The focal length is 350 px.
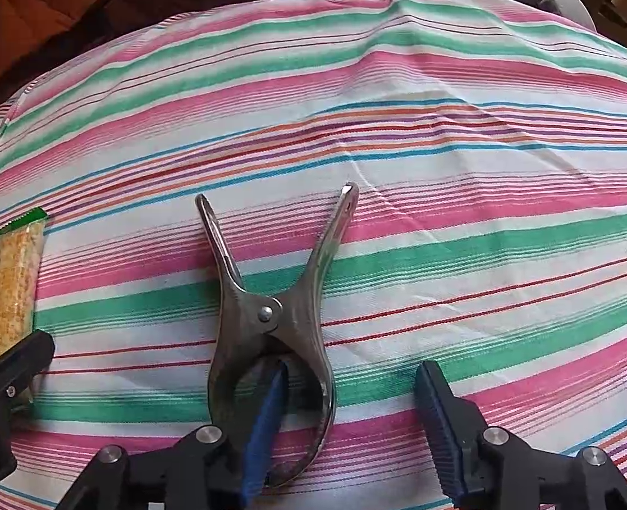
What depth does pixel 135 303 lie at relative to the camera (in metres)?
0.135

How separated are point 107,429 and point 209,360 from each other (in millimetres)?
61

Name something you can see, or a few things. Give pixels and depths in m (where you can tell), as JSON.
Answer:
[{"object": "steel spring clamp", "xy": [268, 317], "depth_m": 0.115}, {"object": "packet", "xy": [13, 278]}]

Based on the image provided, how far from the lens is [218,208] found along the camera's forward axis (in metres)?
0.146

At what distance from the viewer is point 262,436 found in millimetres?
81

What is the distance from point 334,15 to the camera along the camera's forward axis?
0.188 meters

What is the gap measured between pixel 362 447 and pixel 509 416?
0.184ft

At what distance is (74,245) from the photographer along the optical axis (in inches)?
5.87

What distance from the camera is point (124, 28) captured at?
283 mm

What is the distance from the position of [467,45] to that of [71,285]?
0.255 m

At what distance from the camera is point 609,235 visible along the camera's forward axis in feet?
0.399

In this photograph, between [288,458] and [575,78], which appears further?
[575,78]

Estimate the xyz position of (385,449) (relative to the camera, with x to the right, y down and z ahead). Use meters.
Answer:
(0.024, 0.068, 0.105)

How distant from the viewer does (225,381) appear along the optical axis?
0.110 m

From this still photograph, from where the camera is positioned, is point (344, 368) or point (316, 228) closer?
point (344, 368)

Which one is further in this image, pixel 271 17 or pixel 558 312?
pixel 271 17

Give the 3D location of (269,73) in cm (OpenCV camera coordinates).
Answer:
(-2.6, -10.1, 17.3)

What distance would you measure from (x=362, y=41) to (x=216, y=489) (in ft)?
0.701
